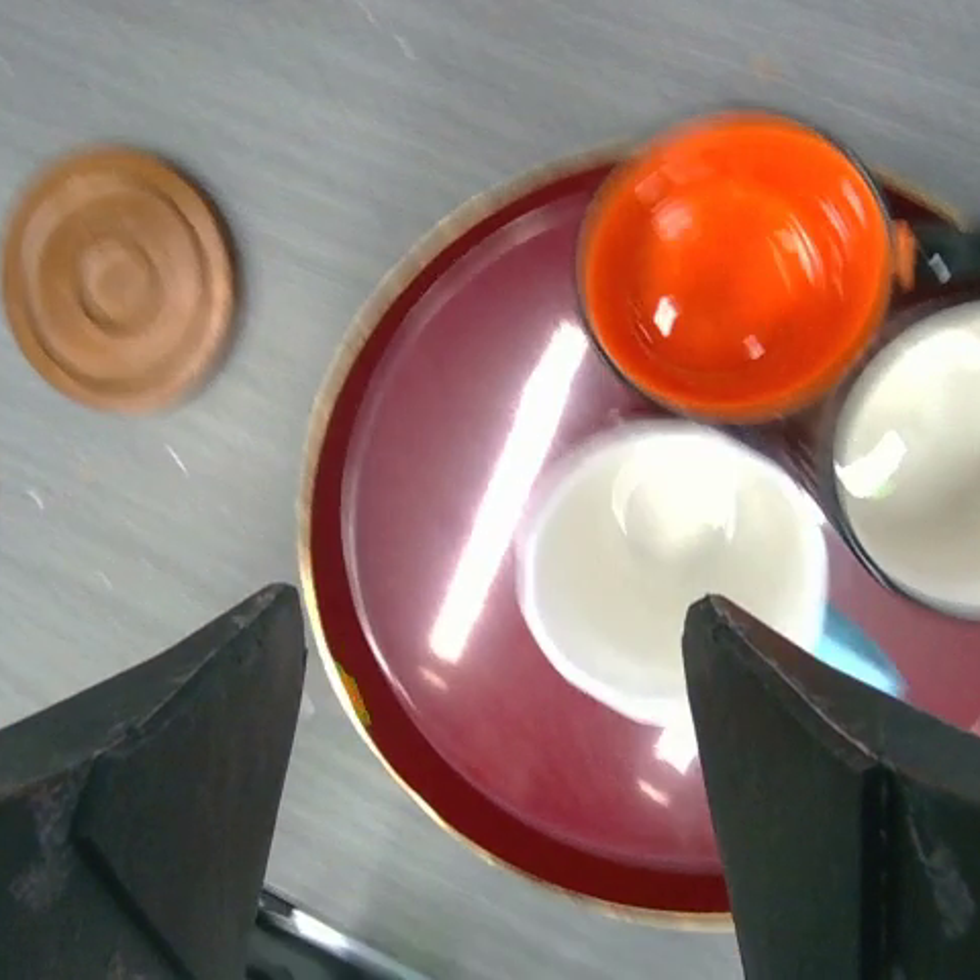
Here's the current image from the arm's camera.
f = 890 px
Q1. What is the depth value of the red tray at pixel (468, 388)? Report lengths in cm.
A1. roughly 35.9 centimeters

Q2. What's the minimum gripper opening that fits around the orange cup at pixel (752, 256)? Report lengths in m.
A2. roughly 0.087 meters

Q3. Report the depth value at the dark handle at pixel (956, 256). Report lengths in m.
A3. roughly 0.253 meters

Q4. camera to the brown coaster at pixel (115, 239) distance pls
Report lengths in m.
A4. roughly 0.371 meters

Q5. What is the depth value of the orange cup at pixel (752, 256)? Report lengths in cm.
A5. roughly 25.7 centimeters

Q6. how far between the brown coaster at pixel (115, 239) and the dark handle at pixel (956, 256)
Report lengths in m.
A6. roughly 0.320 meters

